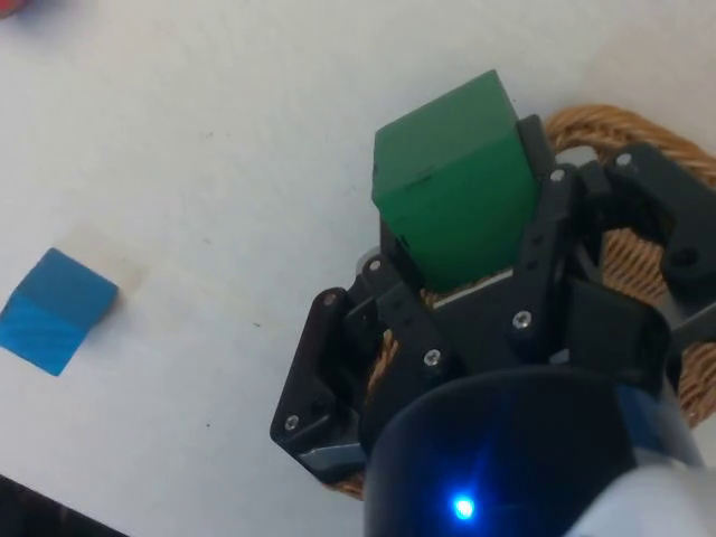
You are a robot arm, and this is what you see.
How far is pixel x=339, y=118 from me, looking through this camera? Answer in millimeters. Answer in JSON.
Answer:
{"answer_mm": 378}
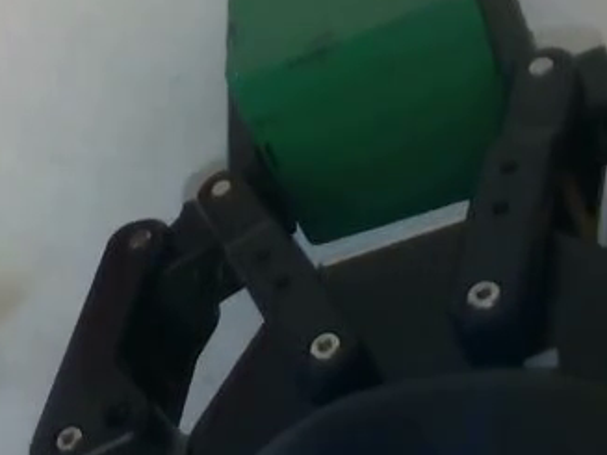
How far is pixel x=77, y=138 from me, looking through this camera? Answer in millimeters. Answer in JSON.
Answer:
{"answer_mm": 360}
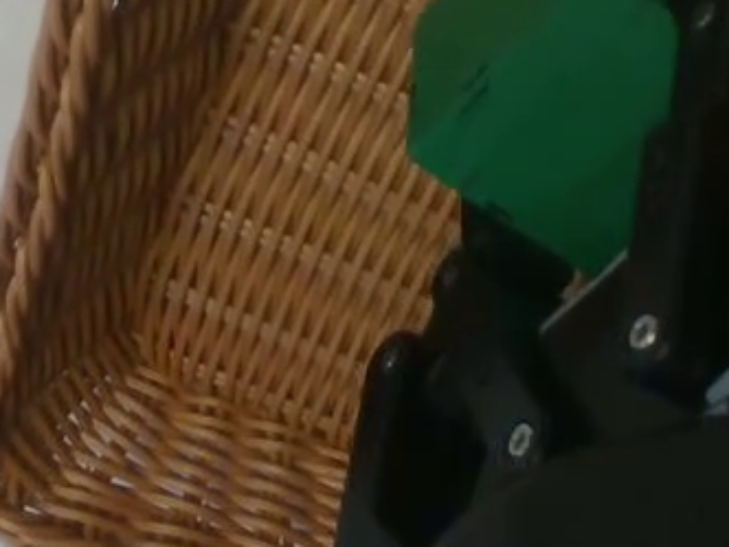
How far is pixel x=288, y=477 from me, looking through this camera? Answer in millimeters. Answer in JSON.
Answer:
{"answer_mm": 379}
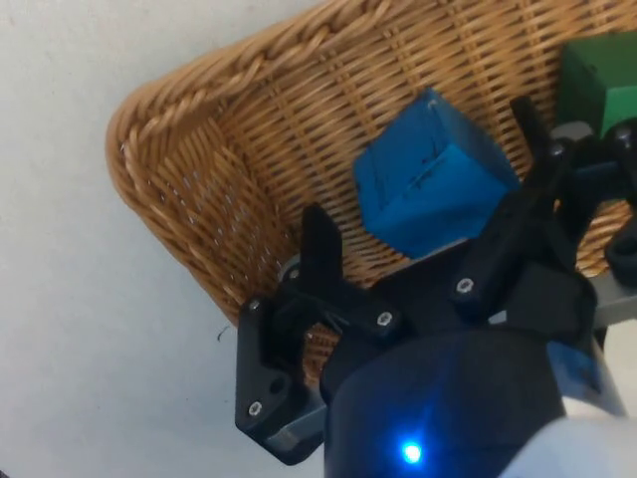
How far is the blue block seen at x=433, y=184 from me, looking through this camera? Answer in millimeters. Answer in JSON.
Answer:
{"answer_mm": 232}
